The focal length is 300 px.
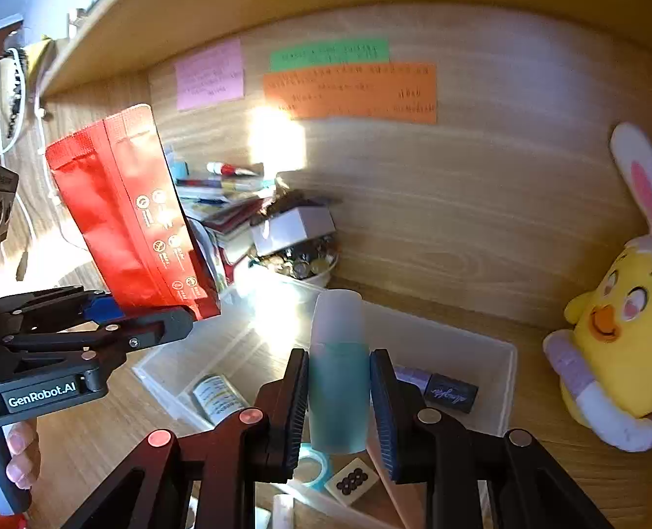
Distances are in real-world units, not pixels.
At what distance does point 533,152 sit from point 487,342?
18.5cm

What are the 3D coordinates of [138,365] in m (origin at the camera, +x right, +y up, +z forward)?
(-0.149, -0.077, 0.196)

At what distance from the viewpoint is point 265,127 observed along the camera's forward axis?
35.5cm

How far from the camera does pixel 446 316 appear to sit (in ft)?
1.11

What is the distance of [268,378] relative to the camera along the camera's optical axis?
0.909 feet

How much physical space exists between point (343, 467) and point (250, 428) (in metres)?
0.17

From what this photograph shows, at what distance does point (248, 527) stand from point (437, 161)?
314mm

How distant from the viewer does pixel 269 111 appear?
34.0 cm

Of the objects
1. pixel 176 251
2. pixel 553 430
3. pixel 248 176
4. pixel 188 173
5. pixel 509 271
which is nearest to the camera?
pixel 176 251

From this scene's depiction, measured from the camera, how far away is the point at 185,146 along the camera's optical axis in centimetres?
43.7

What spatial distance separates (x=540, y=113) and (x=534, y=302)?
211 mm

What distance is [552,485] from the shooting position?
1.55 inches

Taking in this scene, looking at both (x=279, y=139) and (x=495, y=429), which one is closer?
(x=495, y=429)

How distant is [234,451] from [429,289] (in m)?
0.33

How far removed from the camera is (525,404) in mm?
219

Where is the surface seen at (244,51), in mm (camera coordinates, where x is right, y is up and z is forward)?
(-105, 273, 306)

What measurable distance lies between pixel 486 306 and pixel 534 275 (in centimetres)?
7.4

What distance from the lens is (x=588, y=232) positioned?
0.22 metres

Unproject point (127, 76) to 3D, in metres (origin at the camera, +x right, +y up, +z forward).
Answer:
(-0.335, 0.324, 0.353)

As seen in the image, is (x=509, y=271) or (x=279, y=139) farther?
(x=279, y=139)

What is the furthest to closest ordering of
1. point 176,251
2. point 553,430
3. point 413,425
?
point 553,430 → point 176,251 → point 413,425

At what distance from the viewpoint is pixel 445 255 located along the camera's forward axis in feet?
1.07

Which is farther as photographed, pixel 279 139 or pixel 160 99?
pixel 160 99
